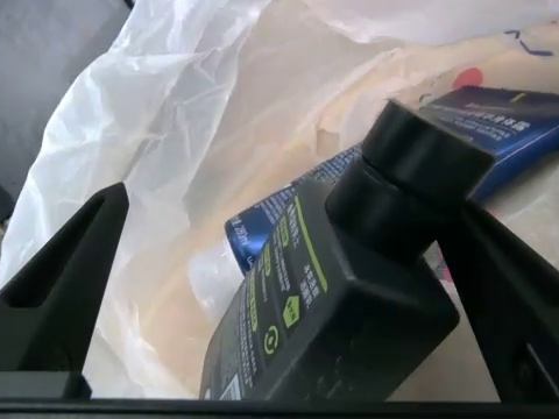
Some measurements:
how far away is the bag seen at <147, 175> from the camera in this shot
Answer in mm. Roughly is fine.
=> 219 millimetres
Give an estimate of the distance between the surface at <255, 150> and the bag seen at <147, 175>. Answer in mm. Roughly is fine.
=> 98 millimetres
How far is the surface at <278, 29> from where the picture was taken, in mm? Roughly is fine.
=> 245 millimetres
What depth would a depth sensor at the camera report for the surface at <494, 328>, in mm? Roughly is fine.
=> 91 millimetres
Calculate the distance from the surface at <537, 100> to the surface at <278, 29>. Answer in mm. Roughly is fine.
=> 149 millimetres
